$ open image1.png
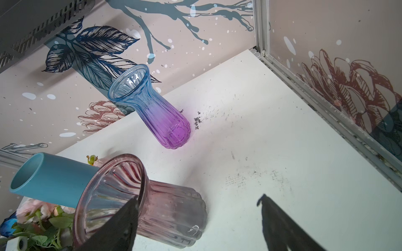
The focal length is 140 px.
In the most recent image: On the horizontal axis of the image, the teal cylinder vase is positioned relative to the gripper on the left.
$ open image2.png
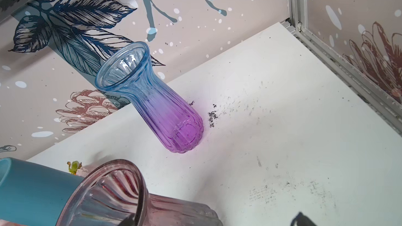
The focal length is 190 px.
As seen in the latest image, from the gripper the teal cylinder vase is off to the left.
